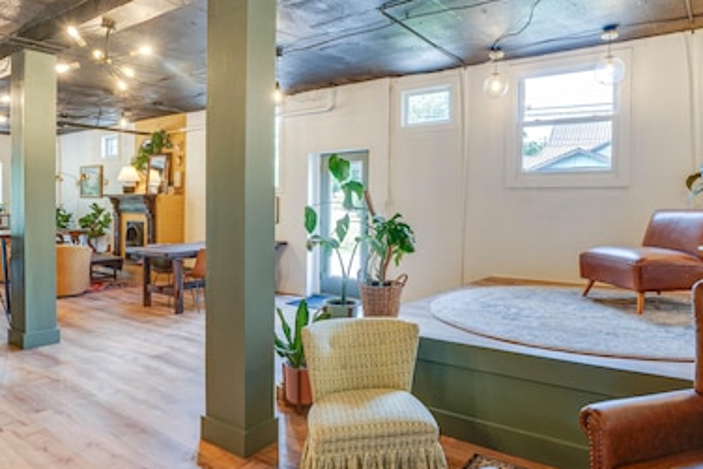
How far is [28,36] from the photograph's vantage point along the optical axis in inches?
167

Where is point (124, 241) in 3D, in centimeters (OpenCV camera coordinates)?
(-407, 11, 875)

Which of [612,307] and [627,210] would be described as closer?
[612,307]

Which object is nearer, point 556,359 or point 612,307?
point 556,359

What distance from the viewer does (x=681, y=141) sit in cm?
442

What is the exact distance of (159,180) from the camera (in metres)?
8.49

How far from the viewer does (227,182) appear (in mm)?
2661

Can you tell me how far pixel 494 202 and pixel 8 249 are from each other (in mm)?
5047

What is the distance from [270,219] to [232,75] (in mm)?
804

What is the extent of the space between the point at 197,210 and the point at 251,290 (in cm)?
615

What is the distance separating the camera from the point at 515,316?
3.43m

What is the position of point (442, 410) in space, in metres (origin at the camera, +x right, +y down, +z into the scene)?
(0.52, 1.01, 2.89)

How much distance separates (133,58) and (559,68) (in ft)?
14.7

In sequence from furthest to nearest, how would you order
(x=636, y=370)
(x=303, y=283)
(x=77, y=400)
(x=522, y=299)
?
(x=303, y=283), (x=522, y=299), (x=77, y=400), (x=636, y=370)

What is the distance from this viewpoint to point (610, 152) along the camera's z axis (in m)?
4.77

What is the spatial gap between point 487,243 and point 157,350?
353 centimetres

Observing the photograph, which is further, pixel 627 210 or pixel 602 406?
pixel 627 210

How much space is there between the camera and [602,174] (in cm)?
479

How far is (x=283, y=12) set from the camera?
12.9 ft

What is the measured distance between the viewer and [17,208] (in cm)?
435

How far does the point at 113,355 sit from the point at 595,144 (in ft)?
16.2

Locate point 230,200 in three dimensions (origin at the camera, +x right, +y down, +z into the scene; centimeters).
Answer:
(-66, -19, 265)

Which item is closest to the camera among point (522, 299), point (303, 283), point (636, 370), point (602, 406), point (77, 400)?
point (602, 406)
